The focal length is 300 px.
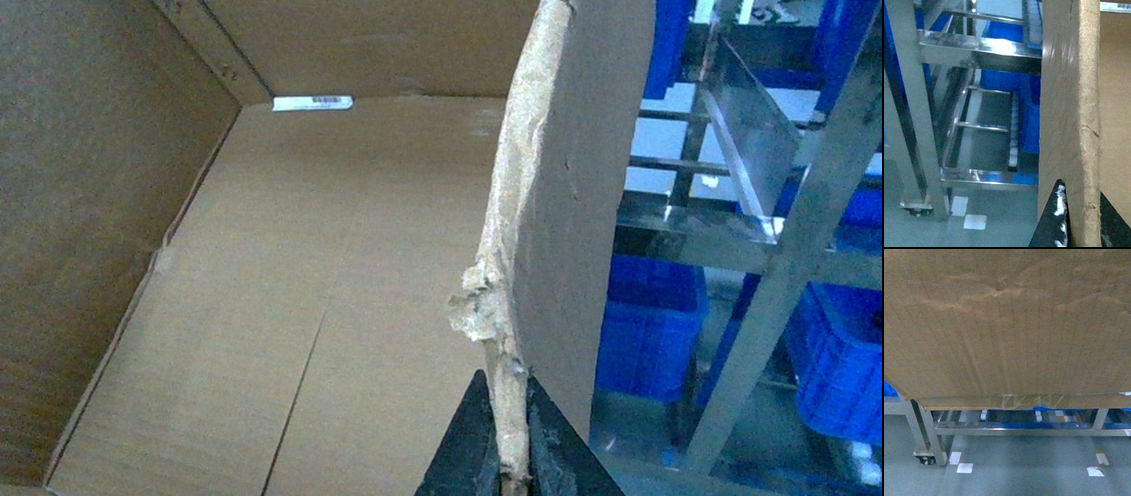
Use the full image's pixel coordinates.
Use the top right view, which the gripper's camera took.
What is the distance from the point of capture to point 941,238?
921 millimetres

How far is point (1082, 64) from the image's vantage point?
0.252 ft

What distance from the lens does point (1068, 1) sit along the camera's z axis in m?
0.099

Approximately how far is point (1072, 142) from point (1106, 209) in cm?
1.9

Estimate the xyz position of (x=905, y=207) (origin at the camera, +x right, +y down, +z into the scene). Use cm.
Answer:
(-27.7, 23.4, 87.9)

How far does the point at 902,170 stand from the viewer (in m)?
0.758

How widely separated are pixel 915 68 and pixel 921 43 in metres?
0.048

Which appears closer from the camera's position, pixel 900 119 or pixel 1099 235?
pixel 1099 235

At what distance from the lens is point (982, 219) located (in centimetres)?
96.9

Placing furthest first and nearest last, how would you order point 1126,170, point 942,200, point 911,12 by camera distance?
point 942,200, point 911,12, point 1126,170

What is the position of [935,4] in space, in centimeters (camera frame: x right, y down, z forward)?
(-14.4, -24.2, 63.6)

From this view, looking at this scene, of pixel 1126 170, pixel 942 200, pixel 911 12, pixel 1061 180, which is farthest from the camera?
pixel 942 200

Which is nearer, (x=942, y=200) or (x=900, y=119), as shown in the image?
(x=900, y=119)

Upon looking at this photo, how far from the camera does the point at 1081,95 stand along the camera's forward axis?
0.248ft

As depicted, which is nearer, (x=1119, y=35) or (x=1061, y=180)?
(x=1061, y=180)

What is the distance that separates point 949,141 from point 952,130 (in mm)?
45

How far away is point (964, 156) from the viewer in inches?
43.96

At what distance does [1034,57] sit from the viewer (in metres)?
0.476

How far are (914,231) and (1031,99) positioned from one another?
0.528 metres

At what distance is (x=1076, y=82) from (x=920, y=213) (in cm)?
93.4

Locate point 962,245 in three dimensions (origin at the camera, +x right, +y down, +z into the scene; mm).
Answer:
(-130, 360, 912)

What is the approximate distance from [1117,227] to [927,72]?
49.7cm

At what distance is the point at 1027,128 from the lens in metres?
0.806
